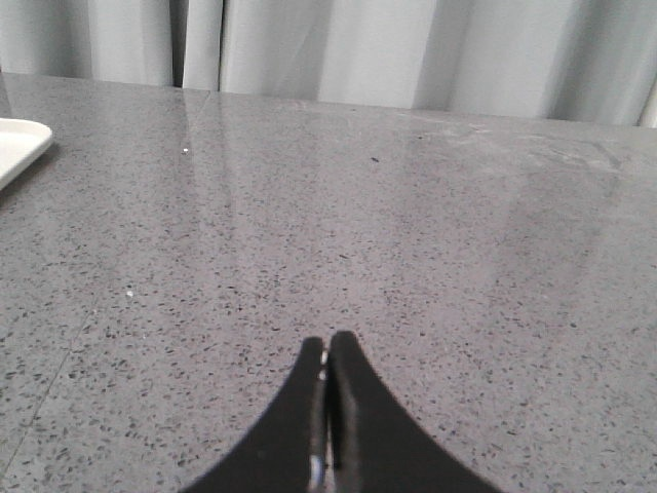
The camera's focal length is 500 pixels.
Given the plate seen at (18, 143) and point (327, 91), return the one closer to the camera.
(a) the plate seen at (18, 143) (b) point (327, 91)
(a)
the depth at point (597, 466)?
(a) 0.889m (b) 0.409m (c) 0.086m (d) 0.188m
(d)
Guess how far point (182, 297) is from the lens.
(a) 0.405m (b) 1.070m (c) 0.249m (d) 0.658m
(c)
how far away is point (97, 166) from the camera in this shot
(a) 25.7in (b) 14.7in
(b)
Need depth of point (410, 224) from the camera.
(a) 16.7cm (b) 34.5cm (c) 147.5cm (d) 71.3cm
(b)
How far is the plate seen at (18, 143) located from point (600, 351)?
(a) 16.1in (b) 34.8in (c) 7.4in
(a)
